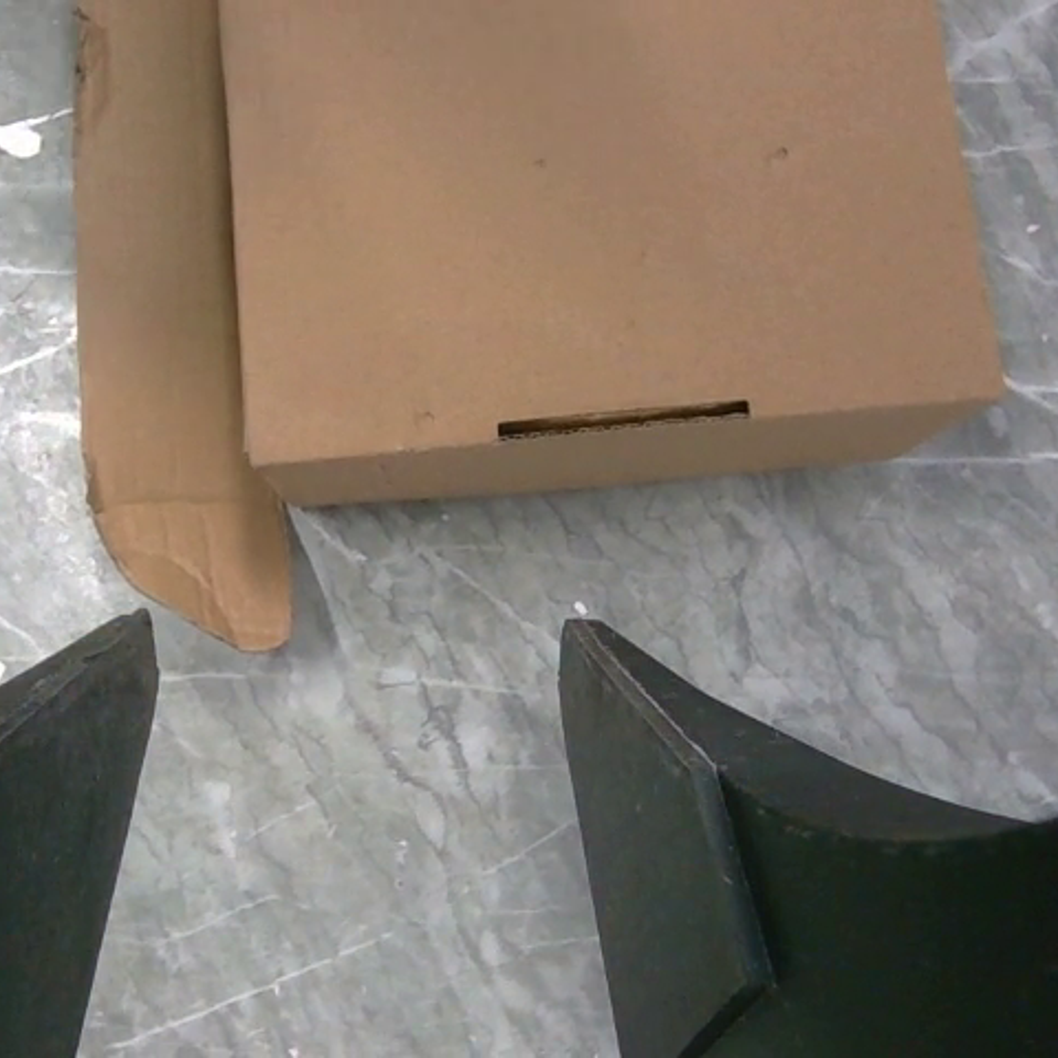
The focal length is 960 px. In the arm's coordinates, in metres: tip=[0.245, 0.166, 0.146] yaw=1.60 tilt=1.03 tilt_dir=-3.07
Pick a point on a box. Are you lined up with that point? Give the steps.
Box: at (591, 221)
Spot straight below the gripper: (409, 660)
Gap right in the picture ≈ 0.049 m
Gap up in the picture ≈ 0.106 m
Picture right, in the arm's axes = (cos(yaw), sin(yaw)) = (cos(1.60), sin(1.60)) = (-0.029, 1.000)
Picture up, in the arm's axes = (-sin(yaw), cos(yaw)) = (-1.000, -0.029)
Move = gap right × picture right + gap up × picture up = 0.049 × (-0.029, 1.000) + 0.106 × (-1.000, -0.029) = (-0.107, 0.046) m
New position = tip + move = (0.245, 0.166) + (-0.107, 0.046) = (0.138, 0.212) m
Length of the move = √((-0.107)² + 0.046²) = 0.116 m
Lined up (within 0.02 m)? 0.116 ≥ 0.02, so no
